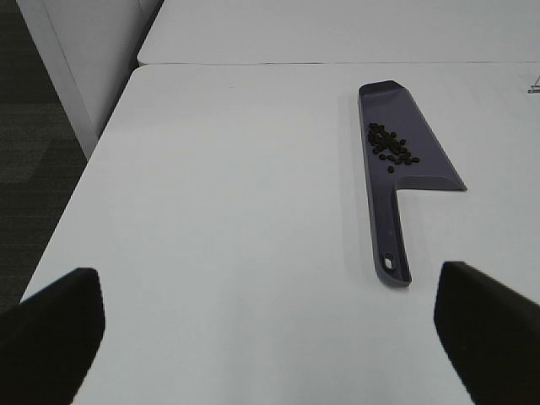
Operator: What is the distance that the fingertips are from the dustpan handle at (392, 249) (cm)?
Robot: 32.5 centimetres.
